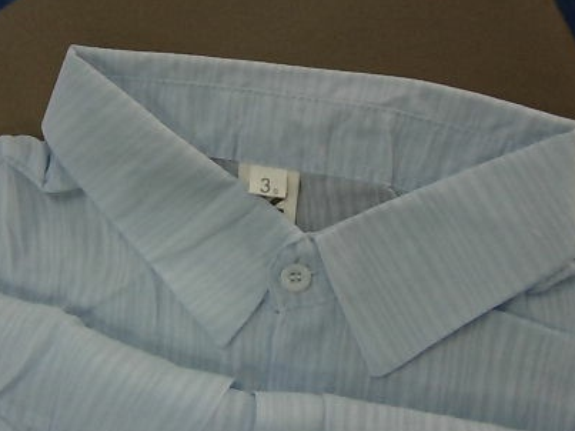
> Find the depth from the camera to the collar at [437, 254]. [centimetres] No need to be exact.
24
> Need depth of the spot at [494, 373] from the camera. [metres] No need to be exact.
0.25
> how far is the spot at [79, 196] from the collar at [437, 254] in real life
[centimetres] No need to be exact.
15
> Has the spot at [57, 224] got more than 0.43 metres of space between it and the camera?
no
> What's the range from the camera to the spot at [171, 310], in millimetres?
273
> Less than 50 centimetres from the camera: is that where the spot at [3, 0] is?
yes
